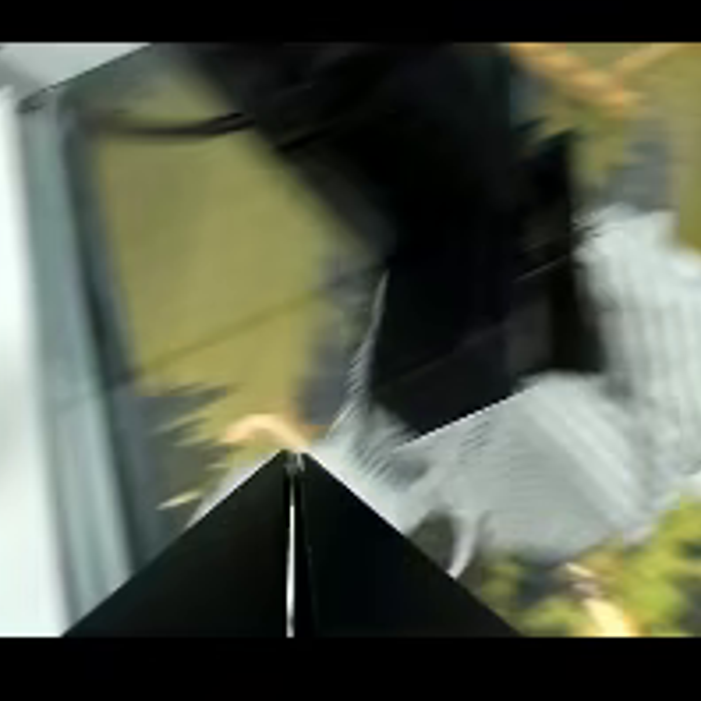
Would you say the spot at pixel (23, 550) or the spot at pixel (44, 242) is farther from the camera? -> The spot at pixel (44, 242).
quick check: the spot at pixel (260, 192) or the spot at pixel (146, 497) closer to cam? -> The spot at pixel (146, 497).
What's the z-distance of the spot at pixel (44, 369) from the camera, in cm? No need to be exact. -> 62 cm.
Find the distance between the spot at pixel (263, 387) and the camera. Use cm. No need to be exact. -> 56 cm.
how far away is the spot at pixel (146, 497) from the spot at pixel (44, 242)
Use cm. No need to be exact. -> 31 cm.
